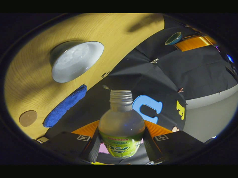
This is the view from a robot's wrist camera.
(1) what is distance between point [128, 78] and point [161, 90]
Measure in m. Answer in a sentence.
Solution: The real-world distance between point [128, 78] and point [161, 90] is approximately 0.332 metres.
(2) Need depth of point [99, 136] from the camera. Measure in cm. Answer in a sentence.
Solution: Point [99, 136] has a depth from the camera of 9.0 centimetres.
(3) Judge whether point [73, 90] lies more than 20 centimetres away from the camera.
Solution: Yes
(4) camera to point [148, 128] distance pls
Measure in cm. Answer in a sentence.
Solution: From the lens, point [148, 128] is about 9.3 centimetres away.
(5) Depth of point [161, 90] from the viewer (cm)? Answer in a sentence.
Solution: Measured from the camera, point [161, 90] is 63.1 centimetres away.
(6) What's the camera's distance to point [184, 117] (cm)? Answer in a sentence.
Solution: Looking through the camera, point [184, 117] is about 62.5 centimetres away.
